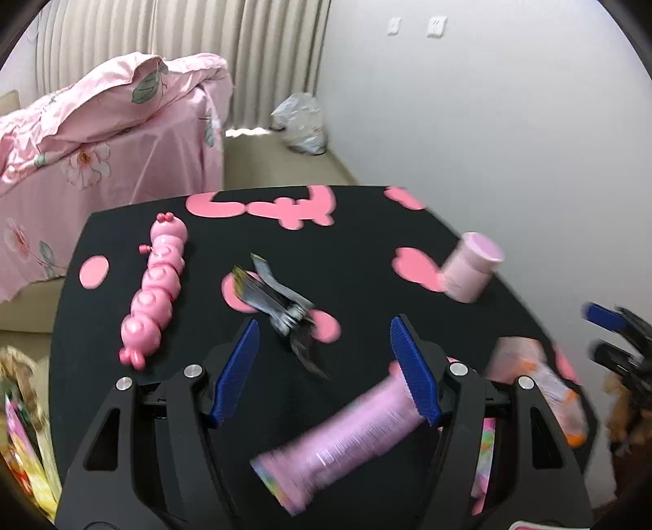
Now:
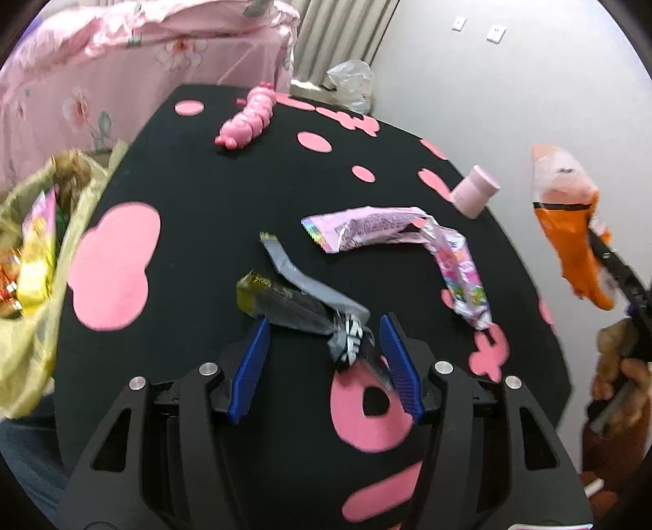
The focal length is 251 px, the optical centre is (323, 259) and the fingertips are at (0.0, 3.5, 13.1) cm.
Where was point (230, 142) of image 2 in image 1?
[136, 359]
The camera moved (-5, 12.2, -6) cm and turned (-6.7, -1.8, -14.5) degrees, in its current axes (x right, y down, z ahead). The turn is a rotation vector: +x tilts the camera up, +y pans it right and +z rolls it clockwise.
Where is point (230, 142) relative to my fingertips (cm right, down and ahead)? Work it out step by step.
Match in image 1: (136, 359)
Lens distortion: too large to triangulate
Depth ≈ 19.3 cm
Right of the camera ≈ -8.2 cm
Down from the camera ≈ -10.3 cm
Offset = (right, down, depth) − fingertips = (-8.2, -10.3, 19.3) − (0.0, 3.5, 13.1) = (-8.2, -13.8, 6.2) cm
Between the fingers? no
